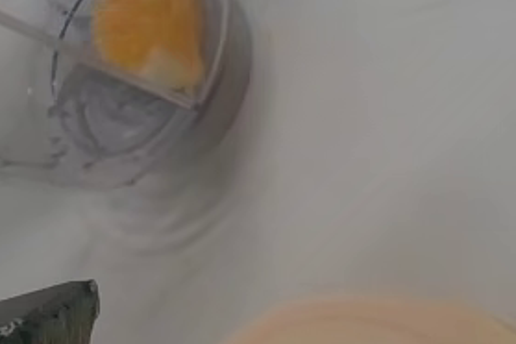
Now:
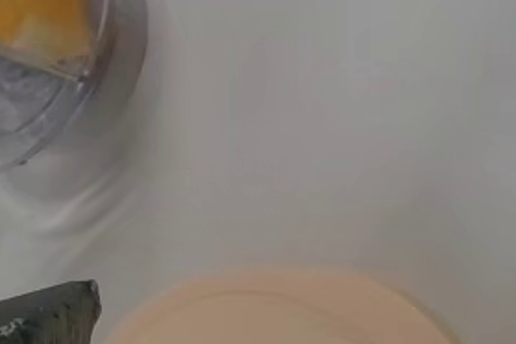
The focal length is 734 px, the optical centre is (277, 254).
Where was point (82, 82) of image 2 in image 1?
[195, 110]
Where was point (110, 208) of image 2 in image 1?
[208, 230]
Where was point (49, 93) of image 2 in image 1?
[161, 118]
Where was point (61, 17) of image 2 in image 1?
[181, 50]
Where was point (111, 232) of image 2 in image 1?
[209, 253]
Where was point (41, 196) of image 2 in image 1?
[139, 216]
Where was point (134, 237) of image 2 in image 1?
[232, 259]
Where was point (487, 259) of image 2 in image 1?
out of view
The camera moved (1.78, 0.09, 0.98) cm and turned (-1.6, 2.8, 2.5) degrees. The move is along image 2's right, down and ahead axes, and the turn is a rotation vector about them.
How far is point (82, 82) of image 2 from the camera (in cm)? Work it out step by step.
In image 1: (195, 110)
Lens distortion: small
Without the rotation = (195, 110) rotated by (1.6, -2.8, -2.5) degrees = (151, 92)
Shift in x = 151 − 82 = 69 px
Pixels from centre = 151 − 277 = -126 px
Depth = (focal length × move right − pixels from centre × move ahead) / shift = (734 × 1.78 − (-126) × 0.98) / 69 = (1306.52 − (-123.48)) / 69 = 1430 / 69 = 20.7 cm
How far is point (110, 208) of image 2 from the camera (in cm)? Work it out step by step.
In image 1: (208, 230)
Lens distortion: small
Without the rotation = (208, 230) rotated by (1.6, -2.8, -2.5) degrees = (170, 213)
Shift in x = 170 − 110 = 60 px
Pixels from centre = 170 − 277 = -107 px
Depth = (focal length × move right − pixels from centre × move ahead) / shift = (734 × 1.78 − (-107) × 0.98) / 60 = (1306.52 − (-104.86)) / 60 = 1411.38 / 60 = 23.5 cm
